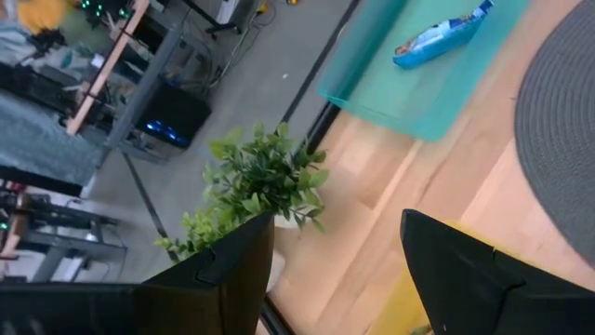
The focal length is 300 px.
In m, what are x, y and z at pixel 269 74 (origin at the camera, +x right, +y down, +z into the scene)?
(-0.256, -0.788, 2.484)

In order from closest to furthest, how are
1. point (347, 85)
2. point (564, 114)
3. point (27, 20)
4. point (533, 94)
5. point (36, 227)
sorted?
point (564, 114) < point (533, 94) < point (347, 85) < point (36, 227) < point (27, 20)

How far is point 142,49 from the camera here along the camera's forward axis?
2784mm

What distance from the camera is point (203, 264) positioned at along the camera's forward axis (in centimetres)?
6.6

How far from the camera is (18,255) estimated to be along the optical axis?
248.9 cm

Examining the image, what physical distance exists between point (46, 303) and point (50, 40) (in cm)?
431.7

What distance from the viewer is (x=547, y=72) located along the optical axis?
30.9 centimetres

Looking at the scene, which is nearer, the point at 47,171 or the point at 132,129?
the point at 132,129

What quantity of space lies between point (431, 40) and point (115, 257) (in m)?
3.544

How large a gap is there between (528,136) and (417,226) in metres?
0.288

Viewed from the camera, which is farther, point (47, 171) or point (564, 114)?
point (47, 171)

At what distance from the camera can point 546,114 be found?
29.5cm

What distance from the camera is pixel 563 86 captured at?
11.60 inches

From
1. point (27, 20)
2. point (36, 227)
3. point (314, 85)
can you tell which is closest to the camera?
point (314, 85)

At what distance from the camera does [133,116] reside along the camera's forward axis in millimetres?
2731

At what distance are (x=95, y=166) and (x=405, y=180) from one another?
19.165ft

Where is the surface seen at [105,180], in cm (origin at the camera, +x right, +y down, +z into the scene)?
(-285.2, 15.4, 437.6)

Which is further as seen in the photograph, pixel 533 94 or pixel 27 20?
pixel 27 20

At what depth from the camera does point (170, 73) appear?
3.264 metres

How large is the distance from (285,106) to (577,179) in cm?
199.2

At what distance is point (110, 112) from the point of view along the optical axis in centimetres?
278.9

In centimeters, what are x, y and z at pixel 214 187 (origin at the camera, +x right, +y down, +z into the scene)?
(-10.4, 2.1, 36.4)

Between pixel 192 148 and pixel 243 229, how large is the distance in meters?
3.001
